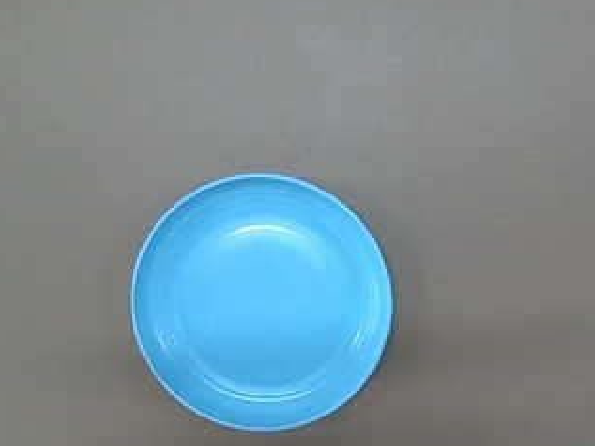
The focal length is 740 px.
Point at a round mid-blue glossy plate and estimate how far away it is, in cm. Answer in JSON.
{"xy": [260, 284], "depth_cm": 57.8}
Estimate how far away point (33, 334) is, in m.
0.59
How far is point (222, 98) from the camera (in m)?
0.56
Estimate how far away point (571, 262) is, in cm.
57.7
